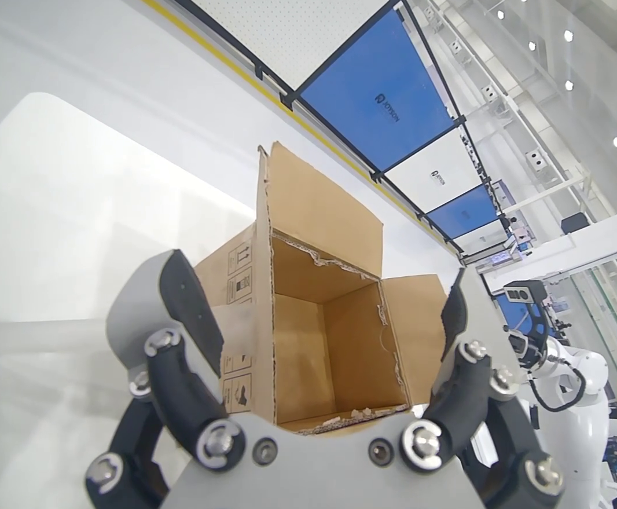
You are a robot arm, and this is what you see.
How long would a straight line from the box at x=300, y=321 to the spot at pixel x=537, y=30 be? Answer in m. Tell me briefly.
Just about 7.43 m.
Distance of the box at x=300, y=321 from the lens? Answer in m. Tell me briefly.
0.55 m or so.
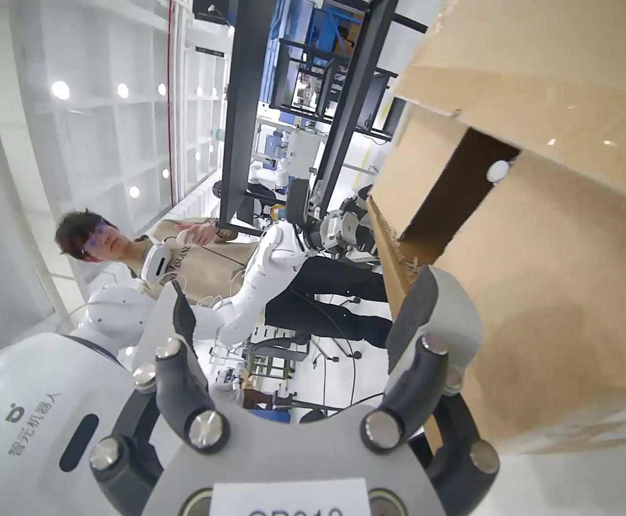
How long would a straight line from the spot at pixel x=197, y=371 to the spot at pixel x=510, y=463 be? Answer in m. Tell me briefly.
Just about 0.34 m.
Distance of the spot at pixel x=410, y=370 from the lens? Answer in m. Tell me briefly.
0.07 m or so.
